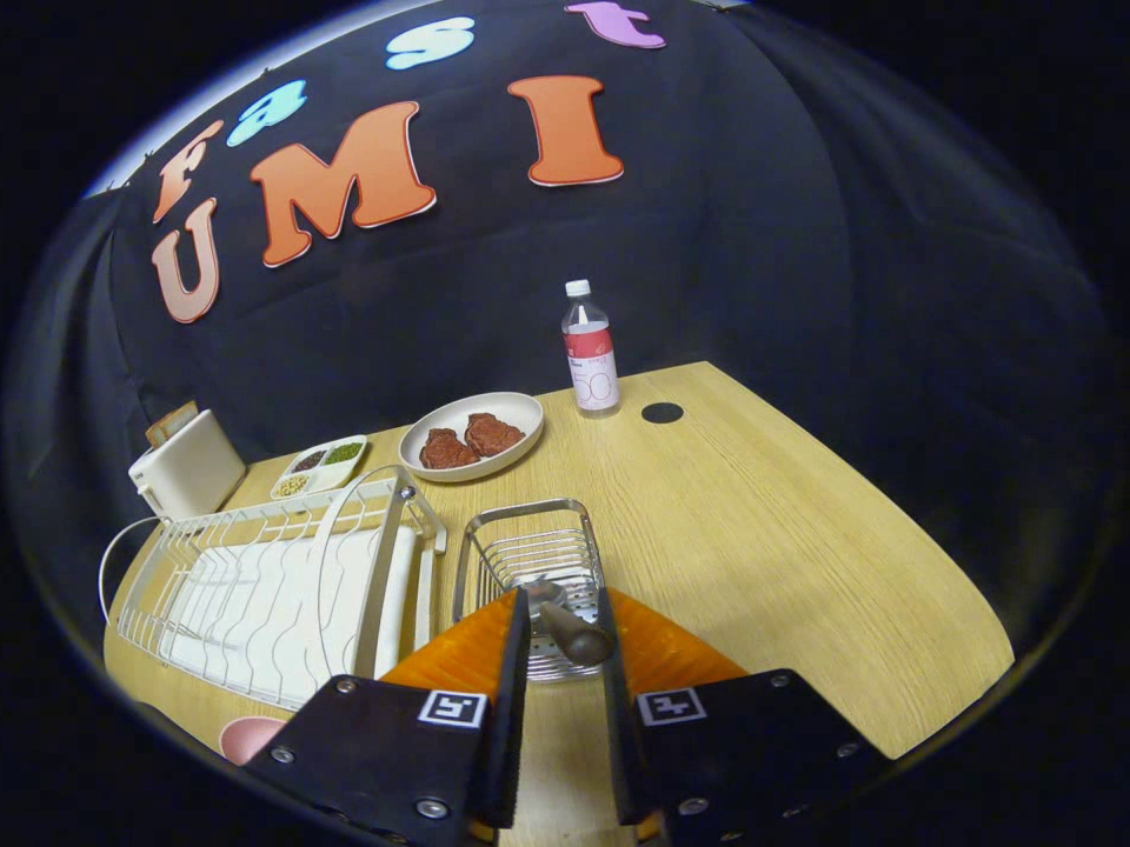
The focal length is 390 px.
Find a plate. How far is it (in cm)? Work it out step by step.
Position in the image: (514, 407)
Opposite edges: (401, 458), (542, 418)
Size in pixels = sqrt((542 - 401)^2 + (458 - 418)^2) = 147 px
Actual size ≈ 19.3 cm
Distance from the camera = focal length * actual size / size in pixels = 390 * 19.3 / 147 = 51.2 cm
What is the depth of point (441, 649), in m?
0.096
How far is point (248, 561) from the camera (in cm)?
30.1
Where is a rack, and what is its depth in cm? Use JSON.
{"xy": [268, 589], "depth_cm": 26.4}
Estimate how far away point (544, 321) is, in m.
0.583
